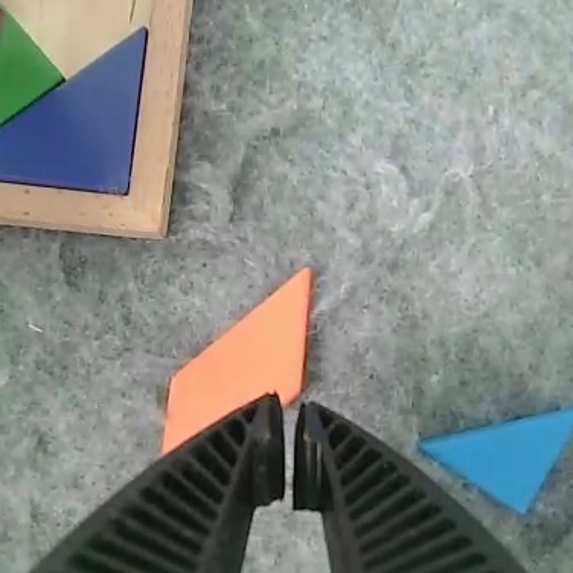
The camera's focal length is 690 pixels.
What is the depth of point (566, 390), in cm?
20.3
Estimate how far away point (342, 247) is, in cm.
20.0
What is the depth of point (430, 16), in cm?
21.2
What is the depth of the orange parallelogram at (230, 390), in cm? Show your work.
Physical span ~ 5.0 cm
Edge pixels: (162, 447), (308, 325)
Span in the image = sqrt((308 - 162)**2 + (447 - 325)**2) = 190 px
Depth = focal length * physical span / span in the image = 690 * 5.0 / 190 = 18.2 cm
